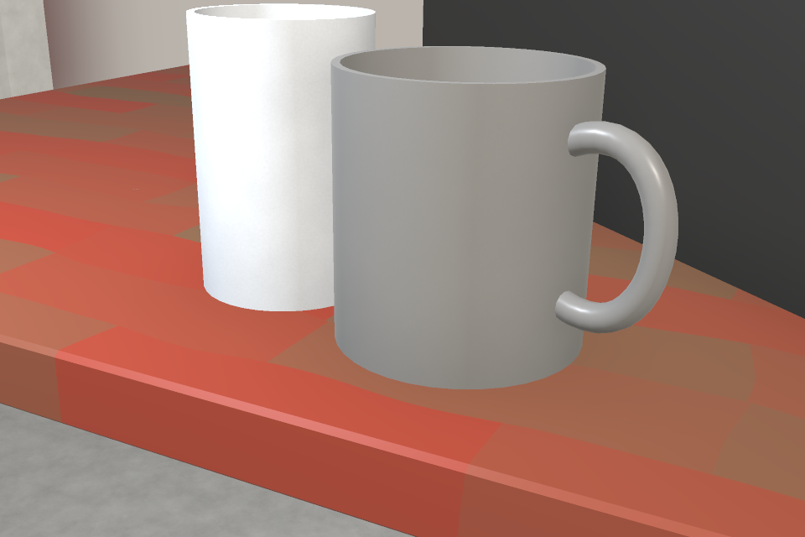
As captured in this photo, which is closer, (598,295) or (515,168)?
(515,168)

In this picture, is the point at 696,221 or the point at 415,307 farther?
the point at 696,221

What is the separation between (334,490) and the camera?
11.25 inches

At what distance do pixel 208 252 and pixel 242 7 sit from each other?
103 mm

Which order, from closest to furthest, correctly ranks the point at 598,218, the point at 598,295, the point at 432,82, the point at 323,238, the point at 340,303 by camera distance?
1. the point at 432,82
2. the point at 340,303
3. the point at 323,238
4. the point at 598,295
5. the point at 598,218

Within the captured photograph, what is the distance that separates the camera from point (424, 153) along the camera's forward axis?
28.0cm

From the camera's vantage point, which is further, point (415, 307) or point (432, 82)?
point (415, 307)

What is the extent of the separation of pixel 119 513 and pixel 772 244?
5.547 feet

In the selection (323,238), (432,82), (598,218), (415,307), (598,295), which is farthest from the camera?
(598,218)

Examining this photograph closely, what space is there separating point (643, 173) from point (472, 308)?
0.067 metres

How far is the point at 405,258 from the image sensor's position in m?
0.294

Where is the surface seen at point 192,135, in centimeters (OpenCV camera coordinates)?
(-15.0, -9.5, 66.6)

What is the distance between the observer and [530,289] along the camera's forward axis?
0.975ft

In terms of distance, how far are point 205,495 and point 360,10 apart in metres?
1.664

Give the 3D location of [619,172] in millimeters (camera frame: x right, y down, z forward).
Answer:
(106, -47, 456)

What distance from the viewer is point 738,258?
0.391 metres

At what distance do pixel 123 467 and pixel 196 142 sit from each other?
1.767 m

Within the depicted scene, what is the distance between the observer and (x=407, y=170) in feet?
0.931

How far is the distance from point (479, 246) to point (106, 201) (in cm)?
28.6

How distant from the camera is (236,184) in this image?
35.0 cm

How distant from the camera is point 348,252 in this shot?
31.2 centimetres

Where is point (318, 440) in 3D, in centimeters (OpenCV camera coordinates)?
(-2.6, 5.2, 28.3)

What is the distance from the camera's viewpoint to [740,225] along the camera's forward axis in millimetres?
388
